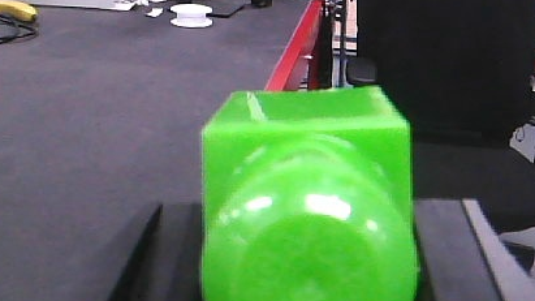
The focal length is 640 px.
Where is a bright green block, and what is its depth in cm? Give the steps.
Position in the image: (310, 269)
Opposite edges: (205, 244), (413, 244)
Apparent size = 413 - 205 = 208 px
Actual size ≈ 2.7 cm
Depth = focal length * actual size / apparent size = 640 * 2.7 / 208 = 8.3 cm
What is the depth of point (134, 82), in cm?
111.0
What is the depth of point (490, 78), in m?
1.882
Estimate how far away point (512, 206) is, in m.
1.520
